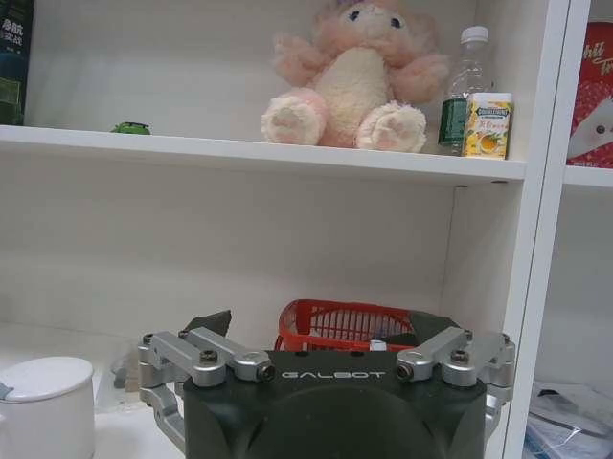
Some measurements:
closest to lens, the surface at (43, 341) or the surface at (532, 370) ... The surface at (532, 370)
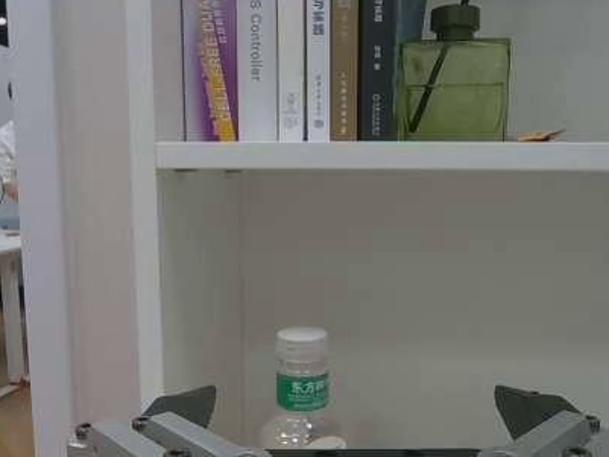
closest to lens, the surface at (5, 453) or the surface at (479, 199) ... The surface at (479, 199)
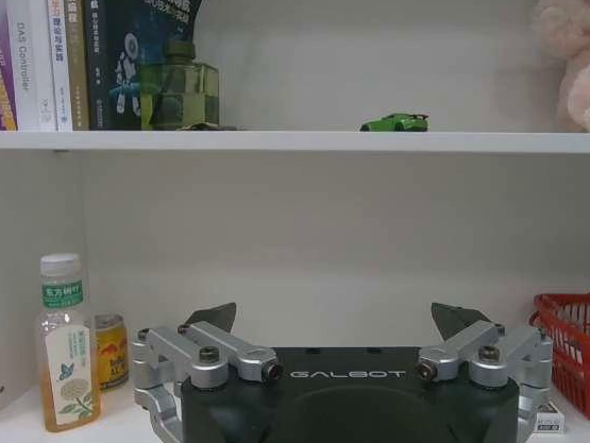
closest to lens, the surface at (72, 71) or the surface at (332, 198) ... The surface at (72, 71)
